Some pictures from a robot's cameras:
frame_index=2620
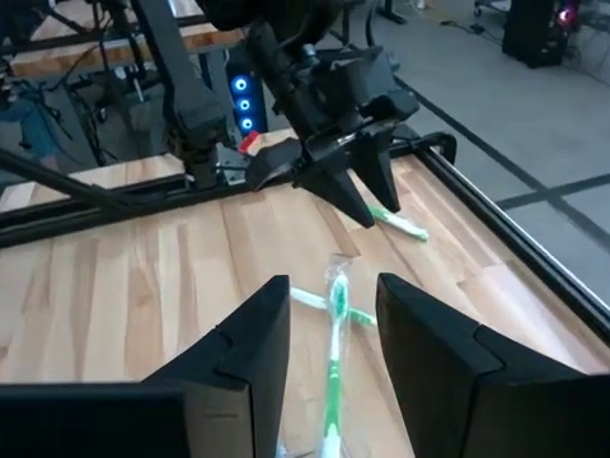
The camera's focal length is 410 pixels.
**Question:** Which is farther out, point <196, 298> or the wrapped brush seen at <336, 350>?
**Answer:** Point <196, 298>.

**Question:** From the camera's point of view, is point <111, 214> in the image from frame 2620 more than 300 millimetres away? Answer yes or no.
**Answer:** Yes.

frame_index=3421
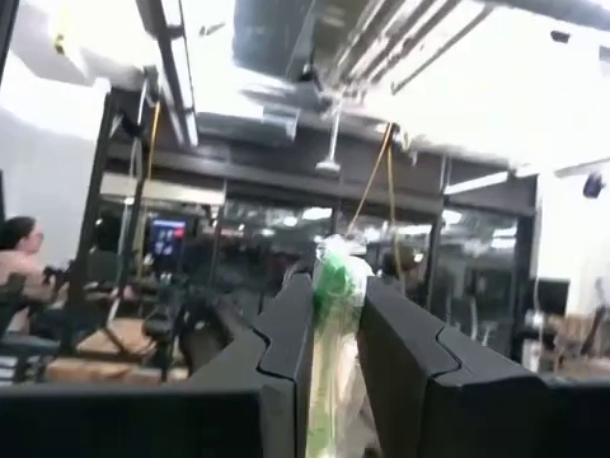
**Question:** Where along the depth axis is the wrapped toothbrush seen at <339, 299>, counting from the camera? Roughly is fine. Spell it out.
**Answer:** Ninety-nine millimetres.

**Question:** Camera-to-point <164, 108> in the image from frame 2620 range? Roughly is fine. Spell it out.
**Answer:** Five hundred ninety-two millimetres.

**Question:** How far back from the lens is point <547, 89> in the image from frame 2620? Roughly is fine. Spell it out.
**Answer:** Two thousand eight hundred sixteen millimetres.

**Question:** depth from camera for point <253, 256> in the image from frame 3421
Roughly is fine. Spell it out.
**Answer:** Four thousand eight hundred twelve millimetres.

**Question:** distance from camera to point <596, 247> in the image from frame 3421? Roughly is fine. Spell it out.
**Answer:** Four thousand fifty-two millimetres.

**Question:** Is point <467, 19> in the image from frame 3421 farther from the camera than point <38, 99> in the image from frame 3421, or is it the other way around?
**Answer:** Point <38, 99> in the image from frame 3421.

